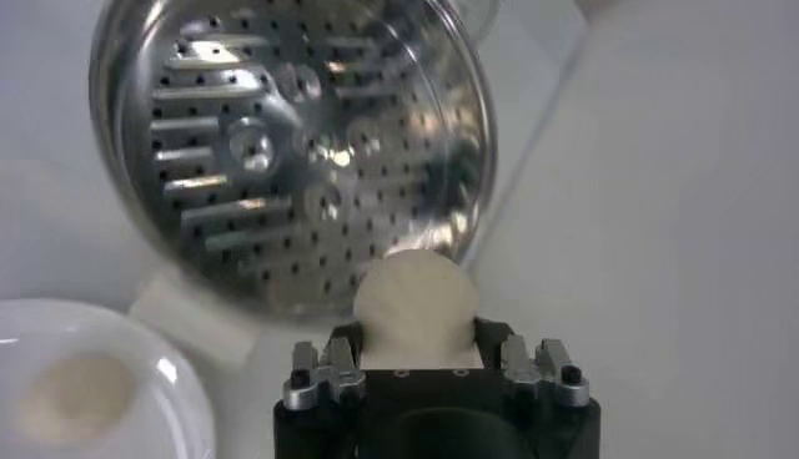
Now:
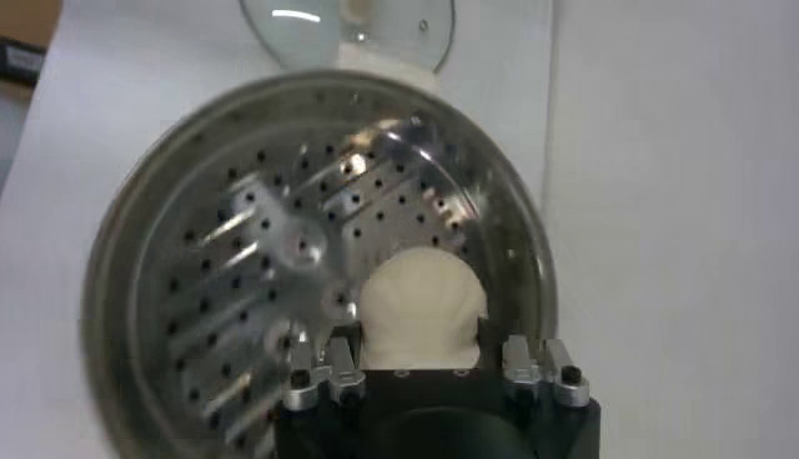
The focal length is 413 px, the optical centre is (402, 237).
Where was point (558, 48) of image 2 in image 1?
[561, 93]
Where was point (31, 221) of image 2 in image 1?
out of view
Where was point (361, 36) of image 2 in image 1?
out of view
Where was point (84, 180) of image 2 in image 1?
out of view
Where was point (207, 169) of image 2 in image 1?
out of view
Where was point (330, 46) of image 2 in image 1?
out of view
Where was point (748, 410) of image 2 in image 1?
out of view
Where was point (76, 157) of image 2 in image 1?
out of view
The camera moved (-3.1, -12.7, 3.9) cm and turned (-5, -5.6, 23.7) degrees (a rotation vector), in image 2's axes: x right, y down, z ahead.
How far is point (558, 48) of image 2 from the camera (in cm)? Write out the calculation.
Same point in image 1: (561, 93)
Lens distortion: small
With the camera's turn undone = (561, 93) rotated by (5, 5.6, -23.7) degrees = (530, -20)
Disparity in y = -20 - 48 = -68 px
Pixels from centre = -20 - 237 = -257 px
Depth = (focal length * move down - pixels from centre * move ahead) / disparity = (413 * (-12.7) - (-257) * 3.9) / (-68) = (-5245.1 - (-1002.3)) / (-68) = -4242.8 / (-68) = 62.4 cm
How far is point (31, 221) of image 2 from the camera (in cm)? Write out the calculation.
Same point in image 1: out of view, so can't triangulate
Depth by eye ~ 38.0 cm
